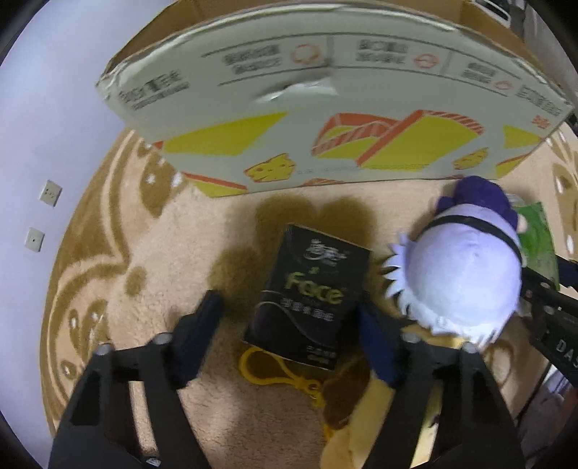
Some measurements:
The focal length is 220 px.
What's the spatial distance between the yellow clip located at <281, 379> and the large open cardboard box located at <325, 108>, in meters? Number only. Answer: 0.130
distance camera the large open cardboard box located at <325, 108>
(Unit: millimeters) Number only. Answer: 72
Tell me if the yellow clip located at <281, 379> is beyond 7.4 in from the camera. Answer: no
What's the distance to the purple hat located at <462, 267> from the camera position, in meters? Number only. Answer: 0.072
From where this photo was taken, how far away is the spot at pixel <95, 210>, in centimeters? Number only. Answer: 17.6
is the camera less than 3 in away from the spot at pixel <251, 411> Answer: no
